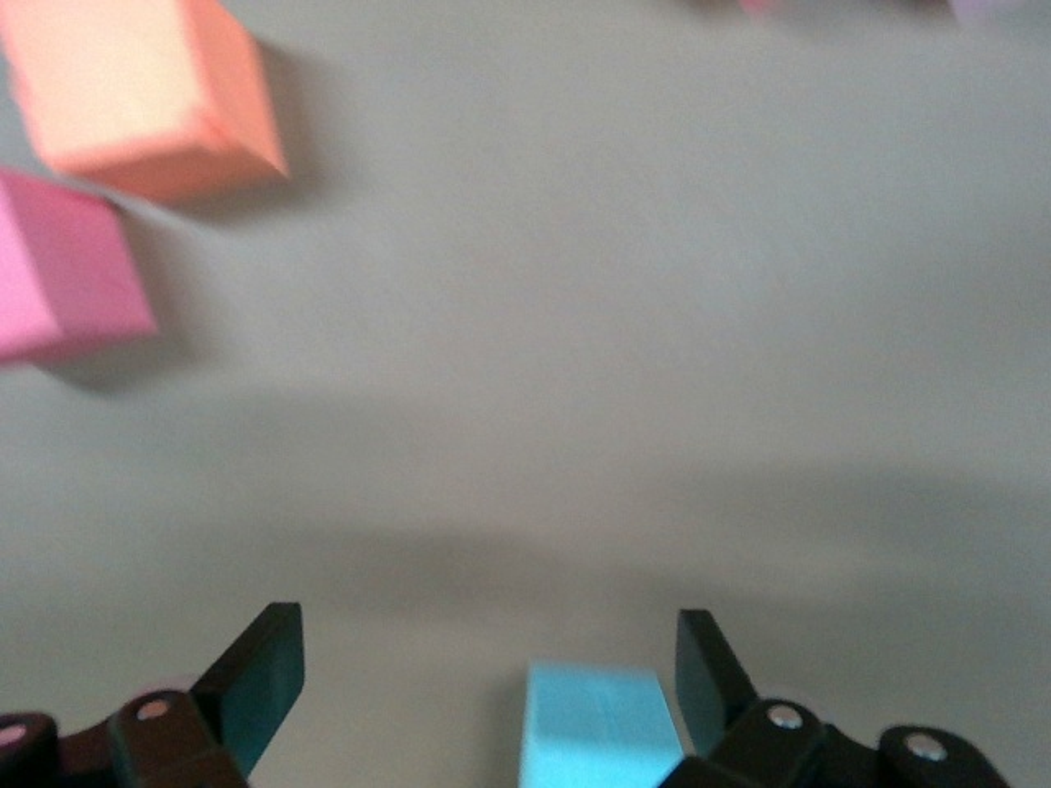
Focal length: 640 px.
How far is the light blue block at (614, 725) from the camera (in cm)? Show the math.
Actual size ≈ 6.3 cm
Edges: (524, 725), (674, 725)
Size in the image = 674 − 524 = 150 px
Depth = focal length × actual size ÷ size in the image = 640 × 6.3 ÷ 150 = 26.9 cm
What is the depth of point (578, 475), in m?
0.284
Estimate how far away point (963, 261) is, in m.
0.273
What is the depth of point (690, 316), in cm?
27.6
